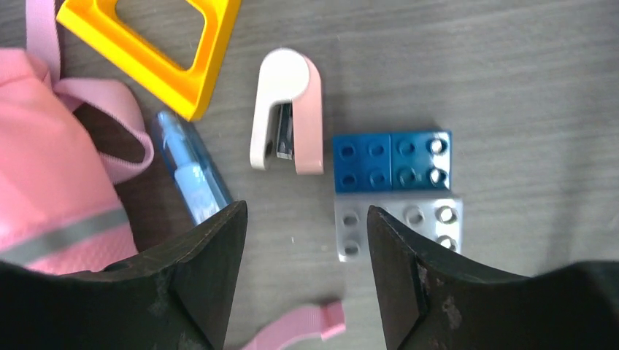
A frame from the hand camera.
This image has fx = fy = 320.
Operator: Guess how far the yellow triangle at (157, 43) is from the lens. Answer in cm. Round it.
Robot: 19 centimeters.
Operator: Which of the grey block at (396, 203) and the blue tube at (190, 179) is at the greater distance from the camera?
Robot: The blue tube.
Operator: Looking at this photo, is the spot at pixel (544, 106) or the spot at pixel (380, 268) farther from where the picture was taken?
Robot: The spot at pixel (544, 106).
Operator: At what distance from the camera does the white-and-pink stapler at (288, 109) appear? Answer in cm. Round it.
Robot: 17 centimeters.
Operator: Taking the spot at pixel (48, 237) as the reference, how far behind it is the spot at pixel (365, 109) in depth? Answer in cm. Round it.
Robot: 6 centimeters.
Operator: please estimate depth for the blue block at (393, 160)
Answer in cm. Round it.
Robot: 17 centimeters.
